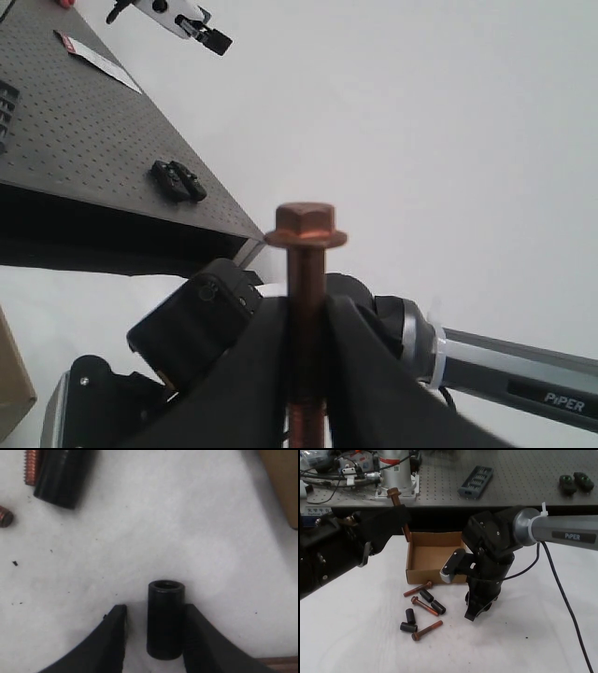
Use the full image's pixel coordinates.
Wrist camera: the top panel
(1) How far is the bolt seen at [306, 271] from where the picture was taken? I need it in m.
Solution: ~0.103 m.
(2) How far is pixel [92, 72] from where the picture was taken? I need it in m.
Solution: ~1.050 m.
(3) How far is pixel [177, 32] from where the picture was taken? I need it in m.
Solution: ~0.668 m.
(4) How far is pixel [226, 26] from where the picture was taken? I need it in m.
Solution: ~1.088 m.
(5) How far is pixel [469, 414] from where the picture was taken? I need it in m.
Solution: ~0.706 m.
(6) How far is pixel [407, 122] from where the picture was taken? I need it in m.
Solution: ~0.838 m.
